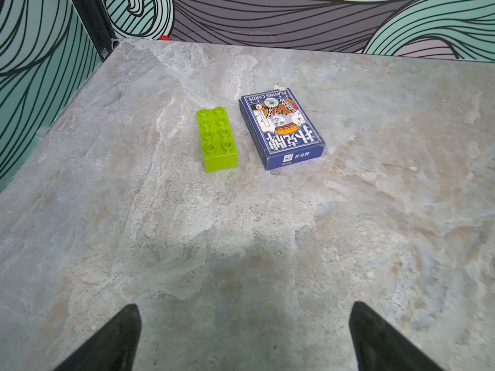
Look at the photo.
- the green brick offset above or below gripper aim (wrist camera): Up by 0.03 m.
- the green brick lateral offset relative to the gripper: Left by 0.02 m.
- the box near (287, 139) ahead of fingertips along the approach axis: 0.14 m.
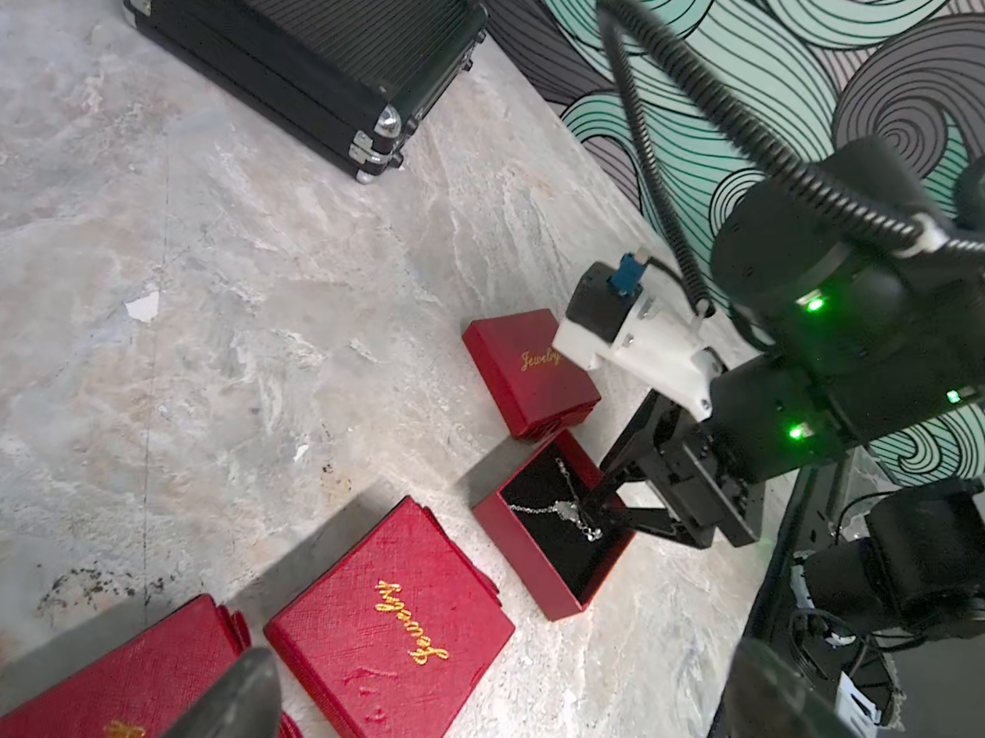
- the red jewelry box near (395, 632) lateral offset relative to the gripper: Left by 0.05 m.
- the red jewelry box near (395, 632) ahead of fingertips along the approach axis: 0.10 m.
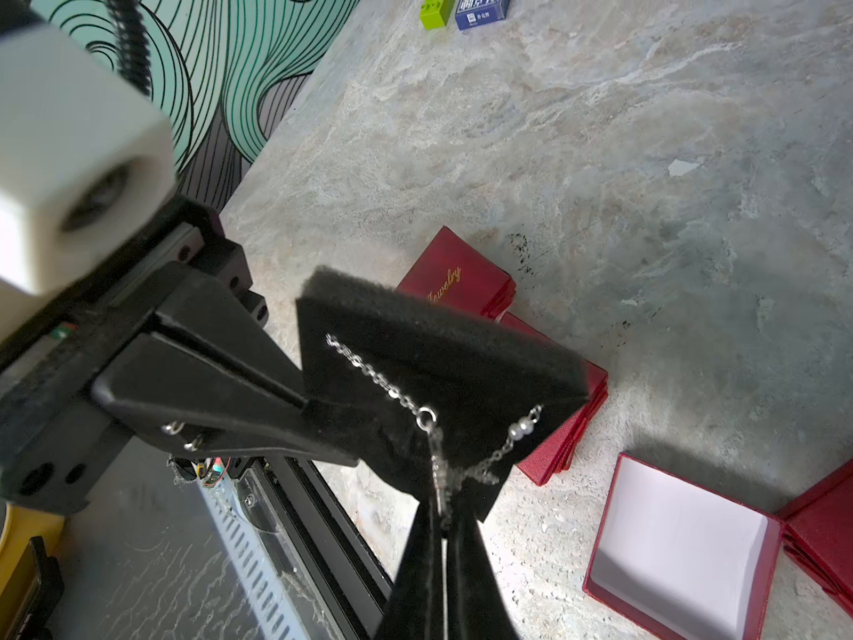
- the red jewelry box near (453, 276) lateral offset relative to the gripper: Right by 0.01 m.
- the red jewelry box near (453, 276) ahead of fingertips along the approach axis: 0.23 m.
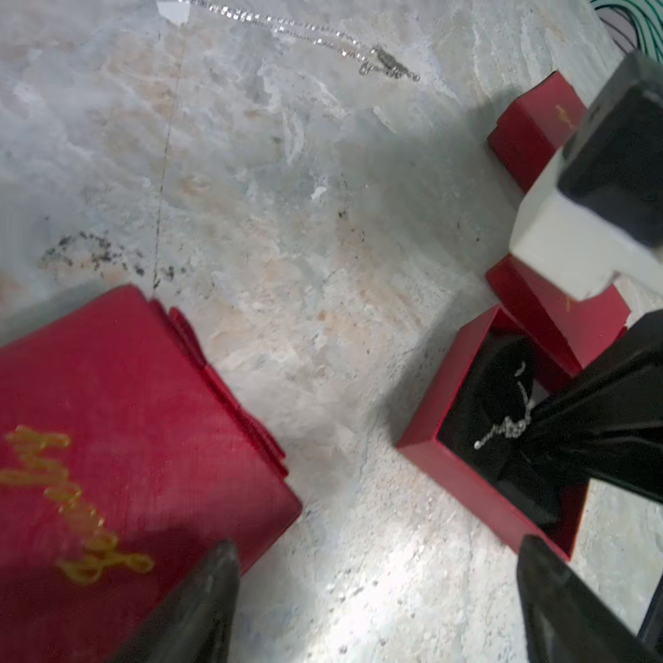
- the biggest red box near (54, 477) lateral offset relative to the gripper: Left by 0.08 m.
